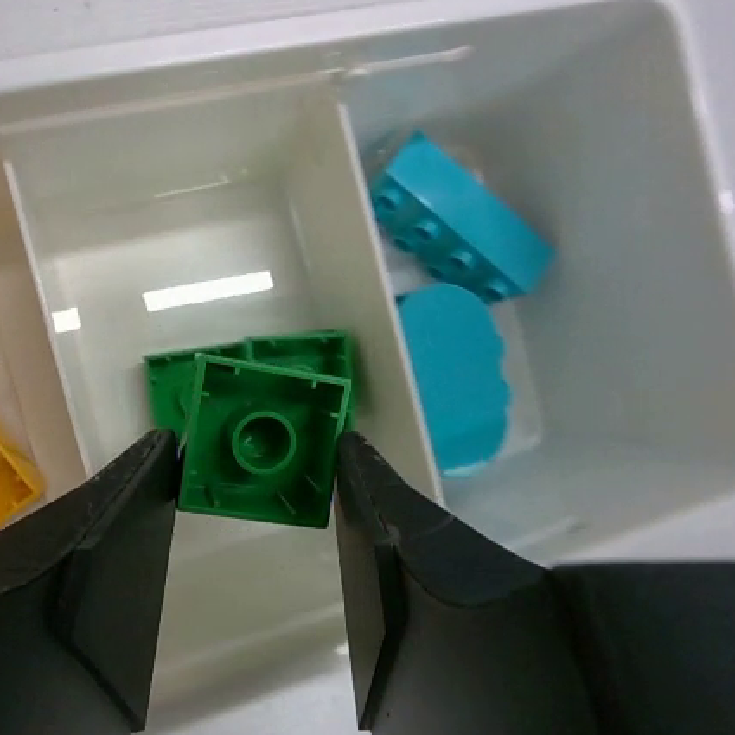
What is the true length of the cyan lego at (433, 206), not its size in pixels? (Unit: cm)

6.4

Is the cyan lego at (433, 206) more than 6.3 centimetres wide, edge to edge?

nope

What's farther from the viewpoint: the green lego cube at (267, 424) or the cyan lego at (433, 206)?

cyan lego

